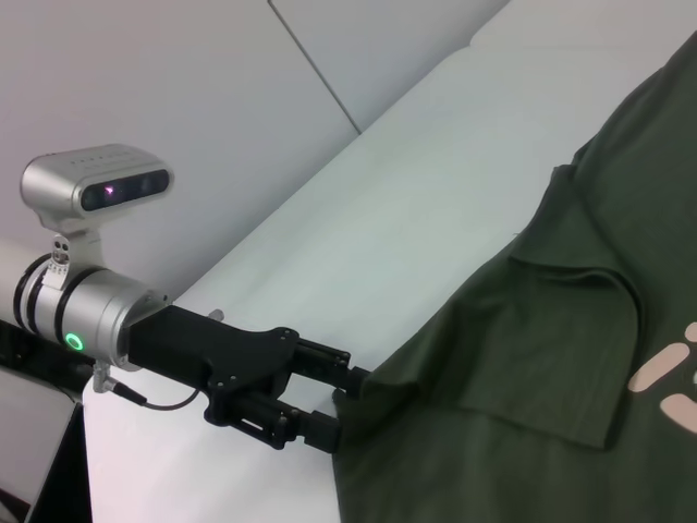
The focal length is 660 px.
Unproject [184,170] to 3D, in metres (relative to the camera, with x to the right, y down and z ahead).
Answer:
(-0.189, -0.105, 0.738)

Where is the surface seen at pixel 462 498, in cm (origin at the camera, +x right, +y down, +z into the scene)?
(5.6, 12.1, 34.3)

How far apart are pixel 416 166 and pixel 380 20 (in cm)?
22.3

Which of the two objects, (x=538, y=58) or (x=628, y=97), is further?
(x=538, y=58)

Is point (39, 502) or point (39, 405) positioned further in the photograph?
point (39, 405)

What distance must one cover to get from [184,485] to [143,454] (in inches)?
3.29

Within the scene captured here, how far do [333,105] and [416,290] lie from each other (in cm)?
35.7

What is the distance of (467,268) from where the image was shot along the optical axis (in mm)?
478

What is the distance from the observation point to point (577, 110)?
0.541 m

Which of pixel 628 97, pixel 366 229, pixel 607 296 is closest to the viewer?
pixel 607 296

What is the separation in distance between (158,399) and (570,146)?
0.423m

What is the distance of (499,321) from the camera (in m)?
0.412

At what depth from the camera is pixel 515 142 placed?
562mm

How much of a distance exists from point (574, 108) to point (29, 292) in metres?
0.430

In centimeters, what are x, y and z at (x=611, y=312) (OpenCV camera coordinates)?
(14.2, 2.6, 36.7)

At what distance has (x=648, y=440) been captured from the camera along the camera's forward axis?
30.6cm

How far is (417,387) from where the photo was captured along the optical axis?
41.5 centimetres

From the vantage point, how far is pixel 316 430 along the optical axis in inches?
14.91

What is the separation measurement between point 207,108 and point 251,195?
113 millimetres

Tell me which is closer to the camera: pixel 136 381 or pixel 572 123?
pixel 572 123

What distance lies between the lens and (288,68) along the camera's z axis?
2.429 ft

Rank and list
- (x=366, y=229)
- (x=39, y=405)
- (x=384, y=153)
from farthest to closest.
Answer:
(x=39, y=405) > (x=384, y=153) > (x=366, y=229)

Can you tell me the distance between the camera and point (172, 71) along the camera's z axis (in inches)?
27.22
